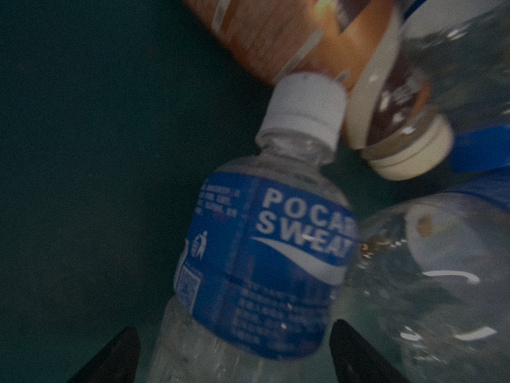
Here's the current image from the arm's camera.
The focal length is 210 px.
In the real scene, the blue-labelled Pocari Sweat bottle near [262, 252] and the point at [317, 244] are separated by 1.6 centimetres, point to point.
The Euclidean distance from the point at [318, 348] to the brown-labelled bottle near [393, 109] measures 9.0 centimetres.
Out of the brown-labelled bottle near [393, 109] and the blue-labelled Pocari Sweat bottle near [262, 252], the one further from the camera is the brown-labelled bottle.
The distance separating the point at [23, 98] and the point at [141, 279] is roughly 10.1 centimetres.
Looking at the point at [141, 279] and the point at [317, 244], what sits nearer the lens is the point at [317, 244].
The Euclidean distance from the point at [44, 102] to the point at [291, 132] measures 11.8 centimetres.
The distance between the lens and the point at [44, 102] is 9.7 centimetres.
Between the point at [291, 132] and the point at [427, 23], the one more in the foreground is the point at [291, 132].
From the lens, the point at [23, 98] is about 9.5 centimetres away.
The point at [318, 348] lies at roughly 7.0 centimetres from the camera.
